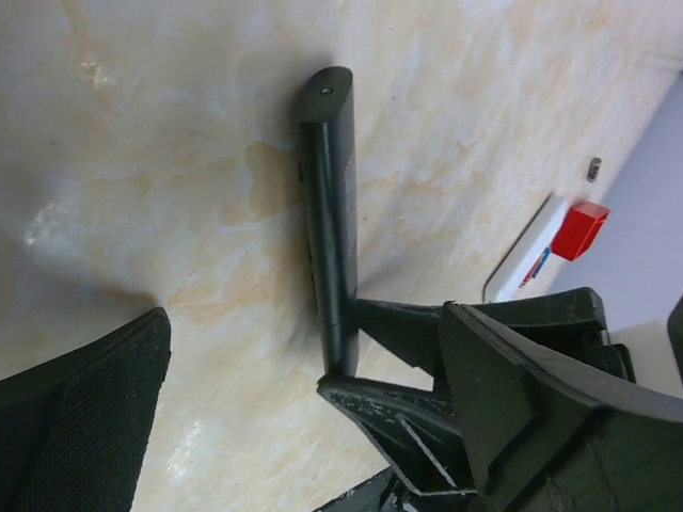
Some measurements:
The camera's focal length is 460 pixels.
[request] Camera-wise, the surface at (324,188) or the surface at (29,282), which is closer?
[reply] surface at (29,282)
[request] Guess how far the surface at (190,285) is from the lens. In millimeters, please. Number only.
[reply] 154
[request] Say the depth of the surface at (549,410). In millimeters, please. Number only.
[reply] 91
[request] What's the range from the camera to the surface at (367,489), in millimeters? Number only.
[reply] 497
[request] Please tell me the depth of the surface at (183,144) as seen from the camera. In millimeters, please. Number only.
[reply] 126
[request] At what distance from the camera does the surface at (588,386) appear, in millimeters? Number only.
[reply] 91
